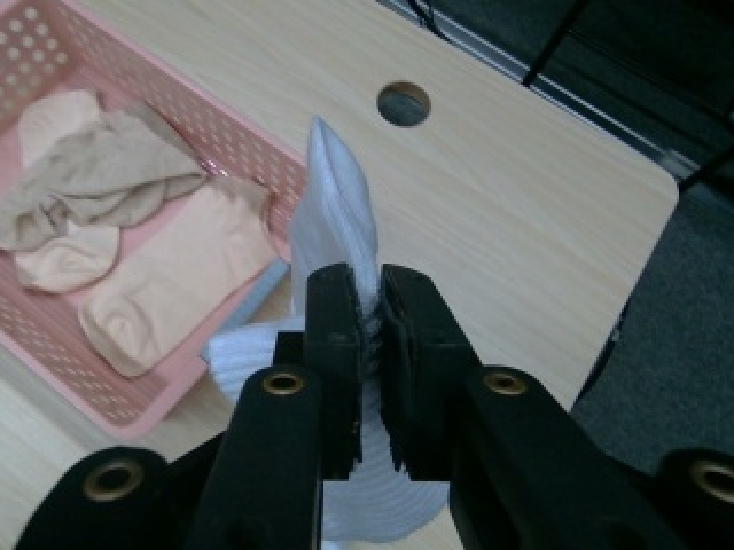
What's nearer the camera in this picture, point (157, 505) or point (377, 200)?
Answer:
point (157, 505)
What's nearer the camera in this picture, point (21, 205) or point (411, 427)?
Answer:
point (411, 427)
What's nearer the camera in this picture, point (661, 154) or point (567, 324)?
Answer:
point (567, 324)
